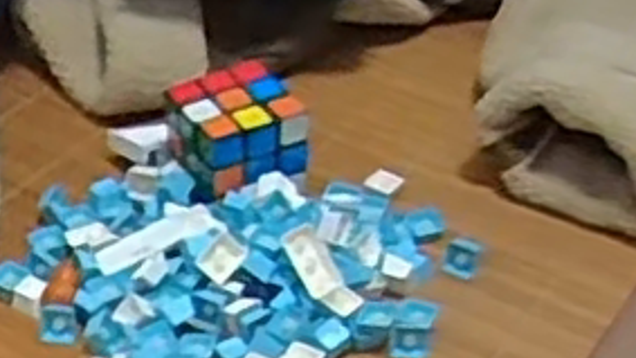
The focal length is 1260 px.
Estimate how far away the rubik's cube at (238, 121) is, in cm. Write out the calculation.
Edge pixels: (168, 127), (309, 127)
Real size: about 7.9 cm
Apparent size = 309 - 168 = 141 px
Distance from the camera = focal length * real size / apparent size = 1260 * 7.9 / 141 = 70.6 cm
